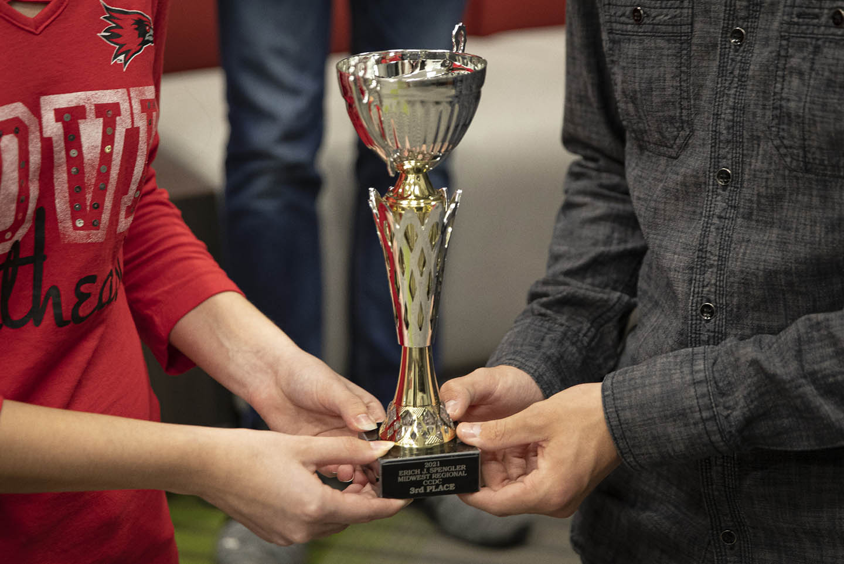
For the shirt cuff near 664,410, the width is 7.5 centimeters.
